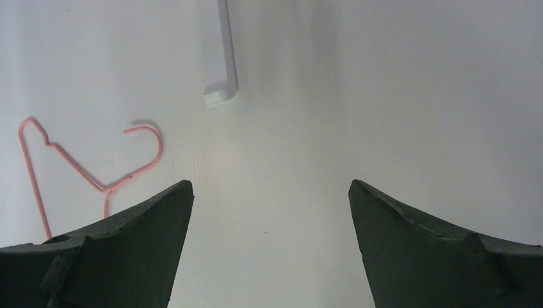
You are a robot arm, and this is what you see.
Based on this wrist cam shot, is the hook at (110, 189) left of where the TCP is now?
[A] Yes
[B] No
[A] Yes

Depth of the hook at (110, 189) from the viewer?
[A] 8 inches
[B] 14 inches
[B] 14 inches

